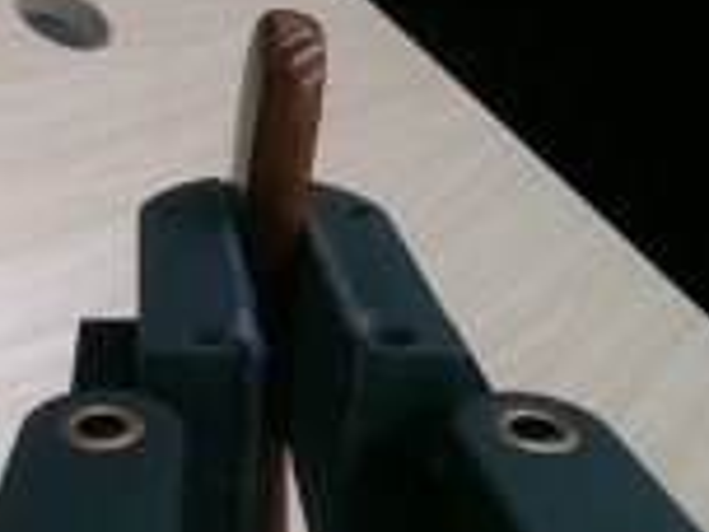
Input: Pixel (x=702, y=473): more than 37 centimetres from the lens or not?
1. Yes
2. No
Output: 1
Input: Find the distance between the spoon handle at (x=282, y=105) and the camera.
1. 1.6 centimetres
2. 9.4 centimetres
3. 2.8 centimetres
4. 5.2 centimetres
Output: 2
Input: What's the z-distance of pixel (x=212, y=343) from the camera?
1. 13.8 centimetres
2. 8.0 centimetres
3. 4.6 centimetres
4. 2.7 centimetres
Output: 2
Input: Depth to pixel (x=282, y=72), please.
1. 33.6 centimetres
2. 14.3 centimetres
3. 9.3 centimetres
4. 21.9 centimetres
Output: 3
